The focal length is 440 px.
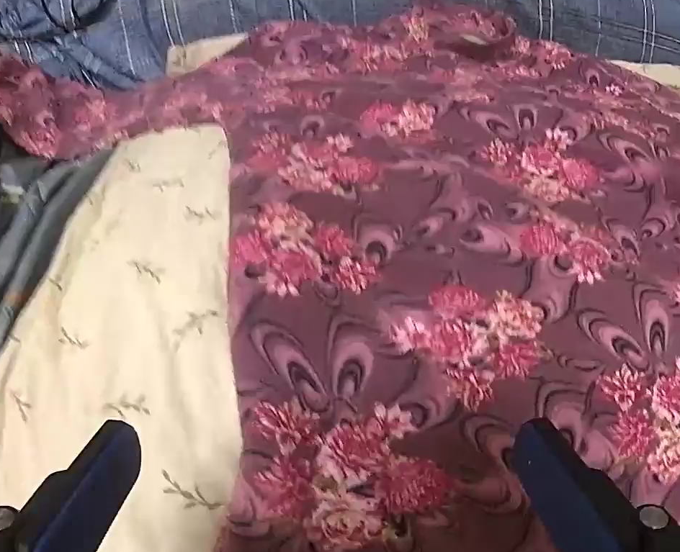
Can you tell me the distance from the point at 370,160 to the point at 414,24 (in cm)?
26.2

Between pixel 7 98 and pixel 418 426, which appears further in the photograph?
pixel 7 98

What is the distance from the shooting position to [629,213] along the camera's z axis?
0.230 meters

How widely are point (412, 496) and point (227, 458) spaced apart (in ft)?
0.244

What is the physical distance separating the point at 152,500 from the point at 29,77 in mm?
481

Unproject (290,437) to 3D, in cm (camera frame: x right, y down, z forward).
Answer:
(-1.8, 5.9, 15.5)

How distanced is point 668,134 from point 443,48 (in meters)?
0.235

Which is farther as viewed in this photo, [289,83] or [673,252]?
[289,83]

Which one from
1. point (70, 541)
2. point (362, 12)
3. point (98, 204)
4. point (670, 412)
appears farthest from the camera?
point (362, 12)

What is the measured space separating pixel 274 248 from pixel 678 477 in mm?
214

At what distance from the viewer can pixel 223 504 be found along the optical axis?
5.98 inches

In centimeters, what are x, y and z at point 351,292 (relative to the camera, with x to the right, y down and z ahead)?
(0.5, 0.7, 19.5)

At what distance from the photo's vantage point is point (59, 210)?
0.284 m

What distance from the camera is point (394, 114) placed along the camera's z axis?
29.7 cm

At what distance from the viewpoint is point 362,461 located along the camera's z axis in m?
0.157

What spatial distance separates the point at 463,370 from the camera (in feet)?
0.579

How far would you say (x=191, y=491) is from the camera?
0.155m

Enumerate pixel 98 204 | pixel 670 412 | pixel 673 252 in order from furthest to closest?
pixel 98 204
pixel 673 252
pixel 670 412

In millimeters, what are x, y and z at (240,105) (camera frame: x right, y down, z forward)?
(-79, -138, 333)

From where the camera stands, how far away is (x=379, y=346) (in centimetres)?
18.2

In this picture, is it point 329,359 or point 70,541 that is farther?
point 329,359

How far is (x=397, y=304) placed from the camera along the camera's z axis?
19.4 centimetres

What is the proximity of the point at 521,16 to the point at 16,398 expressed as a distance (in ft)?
1.837
